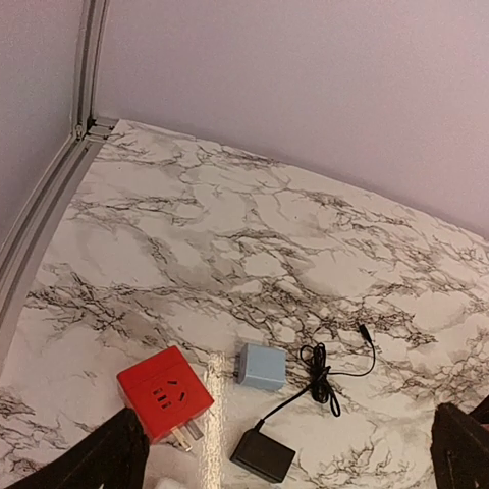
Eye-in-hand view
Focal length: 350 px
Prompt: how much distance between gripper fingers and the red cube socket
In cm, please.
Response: 18.9

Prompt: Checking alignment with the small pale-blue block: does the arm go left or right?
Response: left

